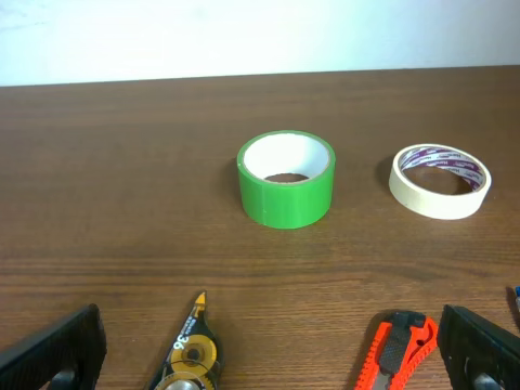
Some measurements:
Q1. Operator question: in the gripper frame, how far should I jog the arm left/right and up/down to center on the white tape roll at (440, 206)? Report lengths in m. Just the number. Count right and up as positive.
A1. (+0.149, -0.071)

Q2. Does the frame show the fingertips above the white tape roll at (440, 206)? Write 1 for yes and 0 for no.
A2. 0

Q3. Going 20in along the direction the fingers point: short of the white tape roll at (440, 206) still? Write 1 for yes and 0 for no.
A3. 0

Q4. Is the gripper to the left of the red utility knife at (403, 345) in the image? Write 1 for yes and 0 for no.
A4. 1

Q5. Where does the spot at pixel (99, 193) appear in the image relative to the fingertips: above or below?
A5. above

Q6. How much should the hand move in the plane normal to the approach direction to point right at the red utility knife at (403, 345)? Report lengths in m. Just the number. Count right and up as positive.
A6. (+0.083, -0.112)

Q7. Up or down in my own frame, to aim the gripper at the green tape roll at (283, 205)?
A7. down

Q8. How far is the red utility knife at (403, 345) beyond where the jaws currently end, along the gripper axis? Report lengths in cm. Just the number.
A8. 9.4

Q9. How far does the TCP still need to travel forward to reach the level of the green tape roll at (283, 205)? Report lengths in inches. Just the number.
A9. 7.9

